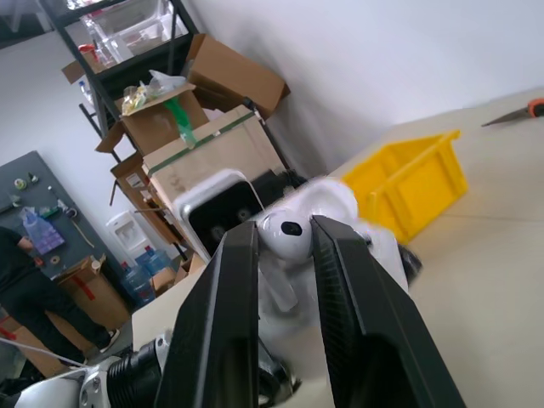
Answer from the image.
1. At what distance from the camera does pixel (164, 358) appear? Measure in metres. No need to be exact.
approx. 0.24 metres
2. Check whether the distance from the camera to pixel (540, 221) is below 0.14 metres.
no
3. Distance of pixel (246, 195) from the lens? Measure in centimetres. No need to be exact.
approx. 19 centimetres
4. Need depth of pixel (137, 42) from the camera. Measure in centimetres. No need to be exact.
approx. 143 centimetres
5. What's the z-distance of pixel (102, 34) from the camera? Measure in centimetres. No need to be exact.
approx. 135 centimetres
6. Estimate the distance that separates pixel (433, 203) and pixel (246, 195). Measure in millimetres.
approx. 287 millimetres
